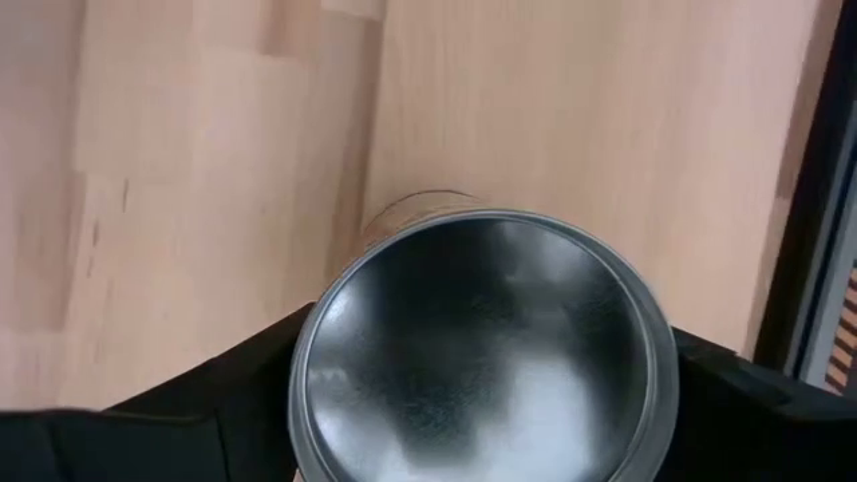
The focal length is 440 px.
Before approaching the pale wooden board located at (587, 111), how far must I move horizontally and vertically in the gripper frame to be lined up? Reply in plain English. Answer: The alignment correction needed for the pale wooden board located at (587, 111) in gripper coordinates is 59 mm to the right and 44 mm up.
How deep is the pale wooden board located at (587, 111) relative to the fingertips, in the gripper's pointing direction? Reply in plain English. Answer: Along the gripper's pointing direction, the pale wooden board located at (587, 111) lies ahead of the fingertips by 100 mm.
